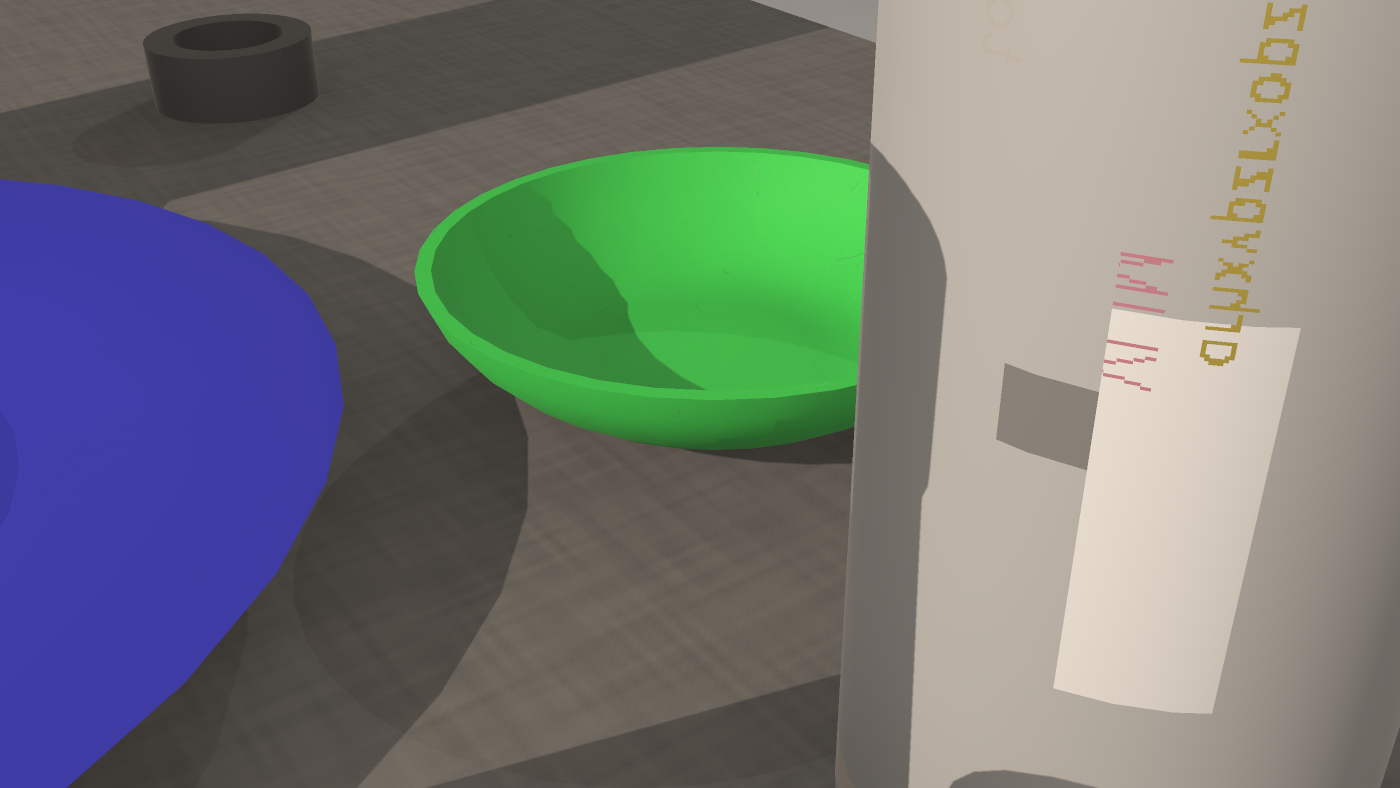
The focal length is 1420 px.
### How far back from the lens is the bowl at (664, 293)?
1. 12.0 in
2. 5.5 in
1.

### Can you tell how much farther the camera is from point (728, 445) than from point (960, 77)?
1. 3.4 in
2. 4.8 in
2.

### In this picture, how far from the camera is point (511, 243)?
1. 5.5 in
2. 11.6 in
2.

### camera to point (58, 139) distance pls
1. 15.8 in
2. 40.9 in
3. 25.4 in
1.

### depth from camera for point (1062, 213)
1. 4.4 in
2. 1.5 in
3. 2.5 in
1.

